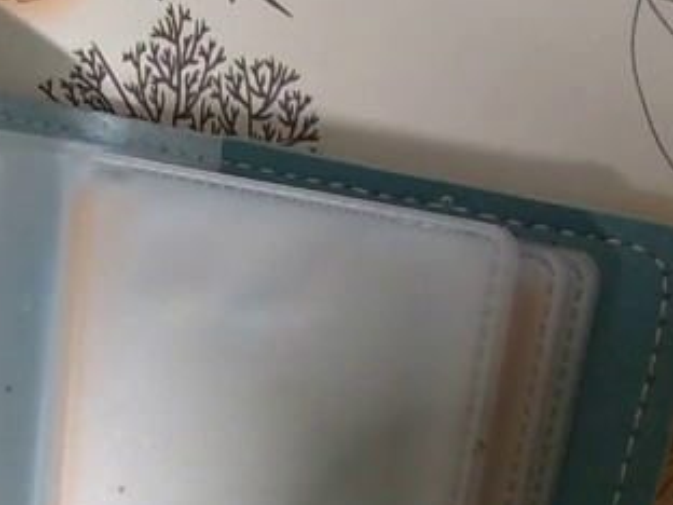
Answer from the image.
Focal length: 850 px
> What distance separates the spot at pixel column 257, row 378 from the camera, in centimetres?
9.5 cm
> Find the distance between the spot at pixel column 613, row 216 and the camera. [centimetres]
8.5 cm
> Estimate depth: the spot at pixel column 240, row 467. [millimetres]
97 mm
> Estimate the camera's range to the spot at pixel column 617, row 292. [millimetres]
82 mm
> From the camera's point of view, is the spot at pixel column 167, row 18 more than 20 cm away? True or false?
False
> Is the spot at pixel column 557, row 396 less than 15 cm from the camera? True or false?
True
